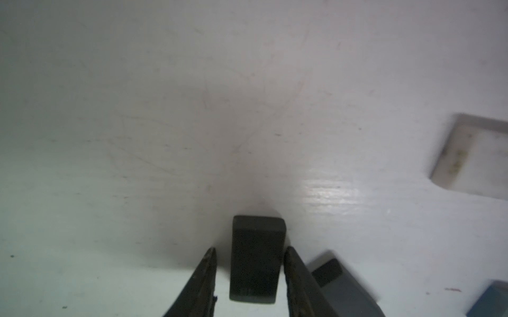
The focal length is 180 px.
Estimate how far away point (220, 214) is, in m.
0.090
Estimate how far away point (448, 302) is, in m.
0.101
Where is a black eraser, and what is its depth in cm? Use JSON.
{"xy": [258, 232], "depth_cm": 8.2}
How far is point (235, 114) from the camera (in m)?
0.074
